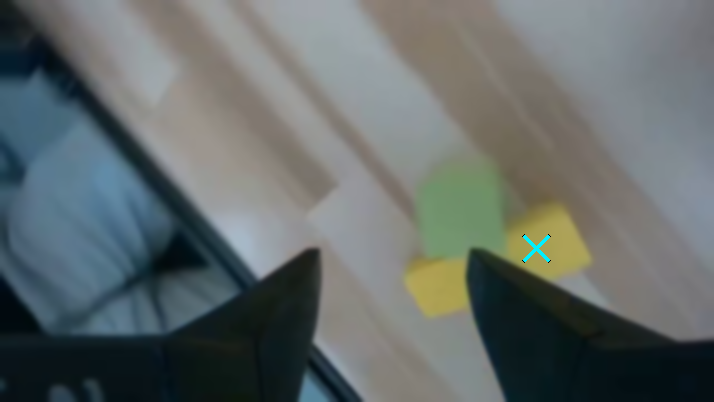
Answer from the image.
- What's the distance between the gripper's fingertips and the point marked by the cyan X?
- 6.4 cm
